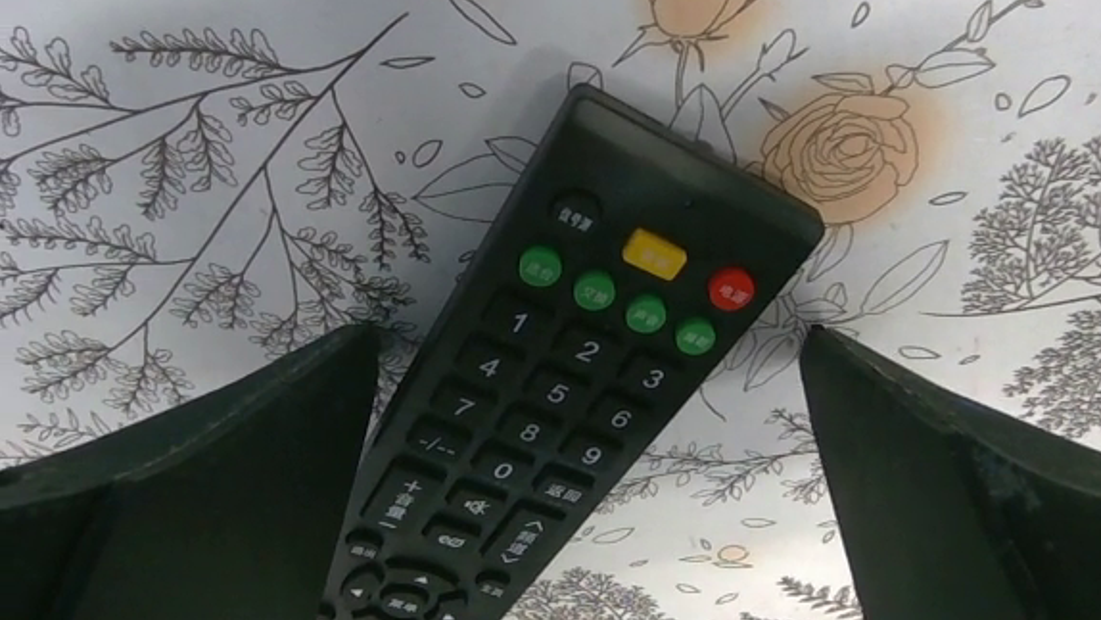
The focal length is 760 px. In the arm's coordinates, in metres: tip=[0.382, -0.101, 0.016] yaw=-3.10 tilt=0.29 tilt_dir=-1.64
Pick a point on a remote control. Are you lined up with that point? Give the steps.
Remote control: pixel (574, 434)
Where the gripper would land: (590, 341)
Offset right in the picture ≈ -0.003 m
Offset up in the picture ≈ -0.008 m
Picture right, in the arm's axes = (cos(yaw), sin(yaw)) = (cos(-3.10), sin(-3.10)) = (-0.999, -0.042)
Picture up, in the arm's axes = (-sin(yaw), cos(yaw)) = (0.042, -0.999)
Move = offset right × picture right + offset up × picture up = -0.003 × (-0.999, -0.042) + (-0.008) × (0.042, -0.999) = (0.003, 0.008) m
New position = tip + move = (0.382, -0.101) + (0.003, 0.008) = (0.385, -0.093) m
Length of the move = √(0.003² + 0.008²) = 0.009 m
Lined up (within 0.02 m)? 0.009 < 0.02, so yes
